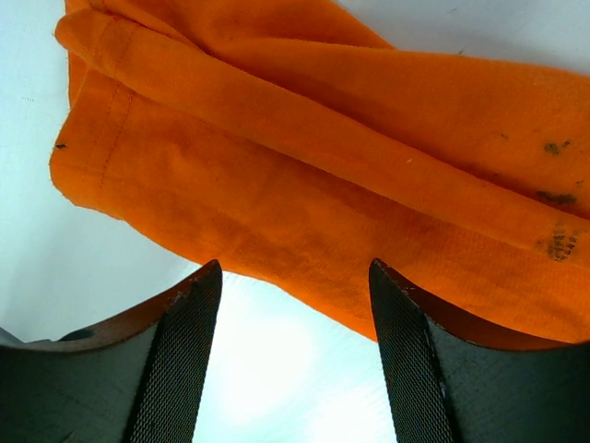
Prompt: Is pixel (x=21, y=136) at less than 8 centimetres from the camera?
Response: No.

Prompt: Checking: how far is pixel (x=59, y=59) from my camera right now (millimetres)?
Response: It's 163 millimetres away.

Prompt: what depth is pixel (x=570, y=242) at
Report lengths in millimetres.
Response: Roughly 123 millimetres.

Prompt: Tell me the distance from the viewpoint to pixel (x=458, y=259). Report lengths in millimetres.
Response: 145 millimetres from the camera.

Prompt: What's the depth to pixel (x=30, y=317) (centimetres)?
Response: Roughly 25.2 centimetres from the viewpoint.

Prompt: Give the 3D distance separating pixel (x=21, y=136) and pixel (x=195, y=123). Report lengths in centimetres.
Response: Roughly 11.0 centimetres.

